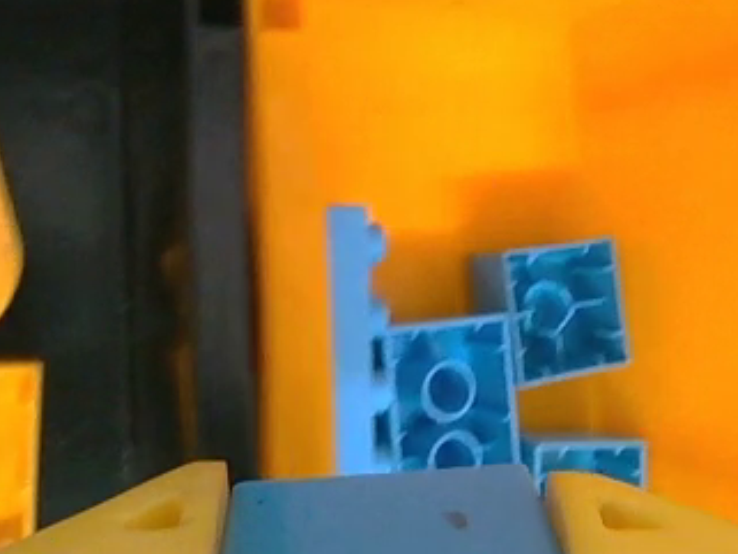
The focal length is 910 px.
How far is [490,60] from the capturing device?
0.771 ft

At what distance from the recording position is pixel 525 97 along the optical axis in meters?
0.239

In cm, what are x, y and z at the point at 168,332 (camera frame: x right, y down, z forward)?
(-3.4, 0.9, 15.8)

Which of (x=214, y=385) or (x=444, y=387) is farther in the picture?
(x=444, y=387)

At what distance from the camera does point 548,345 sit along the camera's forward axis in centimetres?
22.4

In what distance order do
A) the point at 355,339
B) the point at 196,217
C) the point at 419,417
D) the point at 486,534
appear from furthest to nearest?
the point at 419,417, the point at 355,339, the point at 196,217, the point at 486,534

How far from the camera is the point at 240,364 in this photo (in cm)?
13.7

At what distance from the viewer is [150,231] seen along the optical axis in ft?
0.586

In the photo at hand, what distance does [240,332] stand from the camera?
13.7 centimetres

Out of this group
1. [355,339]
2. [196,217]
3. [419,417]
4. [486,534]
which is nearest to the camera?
[486,534]

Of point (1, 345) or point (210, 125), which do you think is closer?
point (210, 125)

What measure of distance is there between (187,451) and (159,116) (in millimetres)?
58

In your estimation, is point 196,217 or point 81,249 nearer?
point 196,217

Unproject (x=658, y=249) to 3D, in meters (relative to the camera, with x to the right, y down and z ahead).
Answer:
(0.071, -0.007, 0.220)

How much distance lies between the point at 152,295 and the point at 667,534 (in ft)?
0.409

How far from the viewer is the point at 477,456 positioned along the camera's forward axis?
0.211 metres

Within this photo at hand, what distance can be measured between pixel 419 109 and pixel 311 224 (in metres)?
0.097

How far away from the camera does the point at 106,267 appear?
0.201m

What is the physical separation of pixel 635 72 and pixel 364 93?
0.068 metres

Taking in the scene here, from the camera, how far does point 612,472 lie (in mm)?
224

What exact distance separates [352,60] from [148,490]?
0.153 meters

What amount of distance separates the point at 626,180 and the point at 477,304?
0.050 metres

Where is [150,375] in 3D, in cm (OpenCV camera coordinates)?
(-4.5, 2.0, 18.9)
